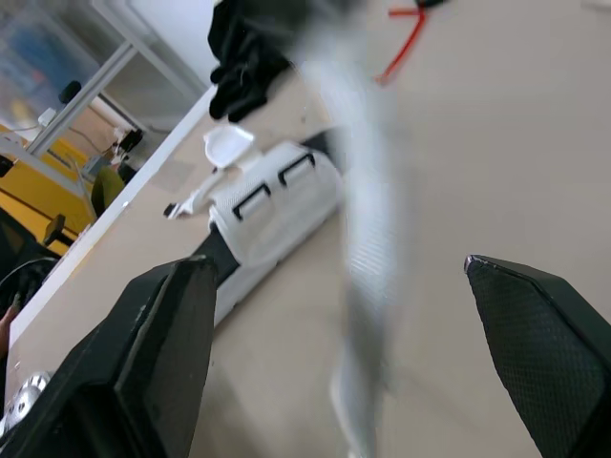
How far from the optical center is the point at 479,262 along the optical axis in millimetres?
97

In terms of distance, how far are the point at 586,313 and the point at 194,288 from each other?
7.6 cm

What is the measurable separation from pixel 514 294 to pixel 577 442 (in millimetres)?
28

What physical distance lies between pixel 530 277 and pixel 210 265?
7.3cm

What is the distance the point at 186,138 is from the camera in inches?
28.80

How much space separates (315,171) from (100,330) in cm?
22.6

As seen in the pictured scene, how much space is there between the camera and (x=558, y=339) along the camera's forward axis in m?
0.066

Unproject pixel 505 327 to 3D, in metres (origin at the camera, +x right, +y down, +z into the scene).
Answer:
(0.046, 0.023, 0.085)

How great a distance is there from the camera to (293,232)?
0.283 meters

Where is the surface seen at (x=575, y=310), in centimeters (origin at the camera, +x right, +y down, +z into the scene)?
(4.8, 1.5, 6.6)

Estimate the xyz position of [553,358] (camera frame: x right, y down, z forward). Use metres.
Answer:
(0.046, 0.024, 0.068)

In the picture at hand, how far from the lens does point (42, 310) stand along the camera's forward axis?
673 millimetres

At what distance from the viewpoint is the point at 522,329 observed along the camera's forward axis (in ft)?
0.256

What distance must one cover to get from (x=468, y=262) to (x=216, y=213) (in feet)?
0.631

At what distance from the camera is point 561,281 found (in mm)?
72

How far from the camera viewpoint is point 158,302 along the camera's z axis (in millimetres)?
68

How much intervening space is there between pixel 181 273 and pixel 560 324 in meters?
0.072

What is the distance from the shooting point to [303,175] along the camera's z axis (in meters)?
0.274
